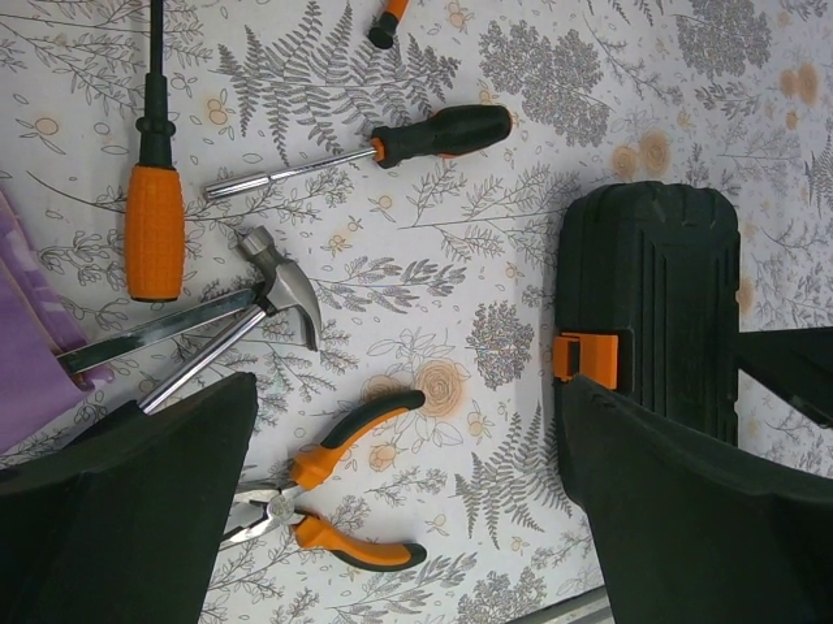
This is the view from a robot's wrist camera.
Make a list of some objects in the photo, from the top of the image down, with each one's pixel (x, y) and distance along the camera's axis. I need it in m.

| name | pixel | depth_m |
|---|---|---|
| orange and black screwdriver | [380, 35] | 0.305 |
| orange and black screwdriver | [450, 131] | 0.308 |
| orange and black screwdriver | [155, 219] | 0.233 |
| black plastic tool case | [654, 265] | 0.340 |
| claw hammer | [285, 286] | 0.273 |
| purple cloth | [35, 326] | 0.210 |
| metal strip | [76, 362] | 0.228 |
| orange and black pliers | [310, 468] | 0.281 |

